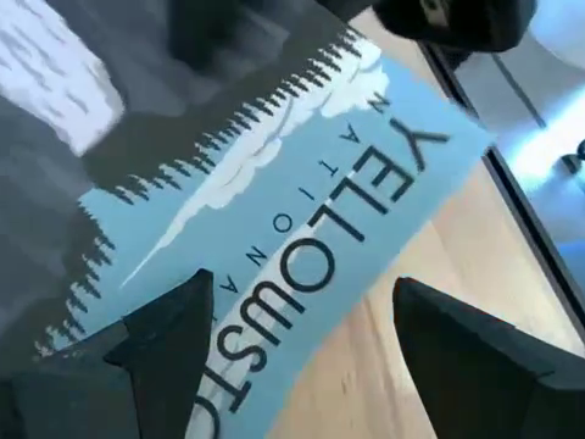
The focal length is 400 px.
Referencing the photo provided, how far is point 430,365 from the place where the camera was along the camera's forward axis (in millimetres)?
85

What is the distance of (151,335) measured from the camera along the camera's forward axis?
6.7 centimetres

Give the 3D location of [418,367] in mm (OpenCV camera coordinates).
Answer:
(28, 34, 91)

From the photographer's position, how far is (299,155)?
0.124 meters

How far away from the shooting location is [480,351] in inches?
2.67

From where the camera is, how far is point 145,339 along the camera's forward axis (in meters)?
0.065

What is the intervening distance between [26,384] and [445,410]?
75mm

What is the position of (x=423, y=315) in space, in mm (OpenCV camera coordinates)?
(28, 21, 86)

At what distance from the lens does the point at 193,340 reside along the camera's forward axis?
7.8cm

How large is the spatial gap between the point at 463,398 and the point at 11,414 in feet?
0.231

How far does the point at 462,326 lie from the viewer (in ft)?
0.243

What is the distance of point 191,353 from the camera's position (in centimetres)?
7.8

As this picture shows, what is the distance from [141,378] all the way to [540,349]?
0.063 meters

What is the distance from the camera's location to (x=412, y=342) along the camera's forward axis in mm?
93

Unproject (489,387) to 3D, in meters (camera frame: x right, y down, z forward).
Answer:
(0.032, 0.027, 0.066)

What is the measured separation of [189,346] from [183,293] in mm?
15

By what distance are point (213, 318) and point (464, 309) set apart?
5.7 cm
